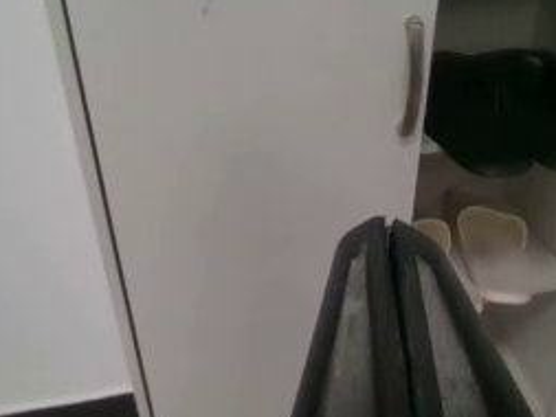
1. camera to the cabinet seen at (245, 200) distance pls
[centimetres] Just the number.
55.9
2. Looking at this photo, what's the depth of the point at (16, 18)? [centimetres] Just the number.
73.2
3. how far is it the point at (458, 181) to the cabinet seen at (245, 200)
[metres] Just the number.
0.449
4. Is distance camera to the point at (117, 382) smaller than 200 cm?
yes
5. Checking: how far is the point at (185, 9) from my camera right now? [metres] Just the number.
0.468
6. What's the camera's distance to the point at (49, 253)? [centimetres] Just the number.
88.5
